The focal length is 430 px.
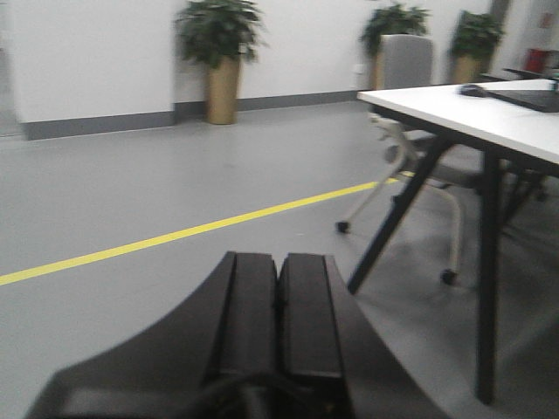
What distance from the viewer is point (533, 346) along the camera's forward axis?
1.46 metres

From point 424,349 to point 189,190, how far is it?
4.667 feet

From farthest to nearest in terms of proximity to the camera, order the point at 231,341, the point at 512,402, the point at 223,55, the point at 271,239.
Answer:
the point at 223,55 → the point at 271,239 → the point at 512,402 → the point at 231,341

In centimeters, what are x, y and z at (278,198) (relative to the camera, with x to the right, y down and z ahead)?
(5.5, 4.5, 238.5)

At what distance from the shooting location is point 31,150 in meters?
2.86

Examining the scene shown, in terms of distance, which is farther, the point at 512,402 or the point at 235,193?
the point at 235,193

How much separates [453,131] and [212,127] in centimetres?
258.9

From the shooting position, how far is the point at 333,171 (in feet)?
9.32

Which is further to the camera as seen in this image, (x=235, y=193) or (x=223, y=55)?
(x=223, y=55)

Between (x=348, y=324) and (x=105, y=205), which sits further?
(x=105, y=205)

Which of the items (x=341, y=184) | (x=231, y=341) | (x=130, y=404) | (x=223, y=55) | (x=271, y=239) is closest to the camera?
(x=130, y=404)

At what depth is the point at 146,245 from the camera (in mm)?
1705

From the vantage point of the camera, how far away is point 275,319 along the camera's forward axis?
3.73 inches

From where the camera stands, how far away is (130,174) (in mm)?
2451

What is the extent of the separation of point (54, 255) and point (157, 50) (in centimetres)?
188.4

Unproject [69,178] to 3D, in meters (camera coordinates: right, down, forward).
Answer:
(-1.114, -0.067, 2.437)

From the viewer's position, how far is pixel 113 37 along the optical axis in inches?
116.63

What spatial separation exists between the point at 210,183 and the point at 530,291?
1.65 m

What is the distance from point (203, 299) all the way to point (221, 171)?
2.68m

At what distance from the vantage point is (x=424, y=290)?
5.447 feet

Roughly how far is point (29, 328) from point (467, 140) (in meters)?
1.35

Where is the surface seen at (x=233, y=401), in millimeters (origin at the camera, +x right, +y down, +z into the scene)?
(-6, 35, 71)

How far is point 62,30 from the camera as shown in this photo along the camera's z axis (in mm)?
2883
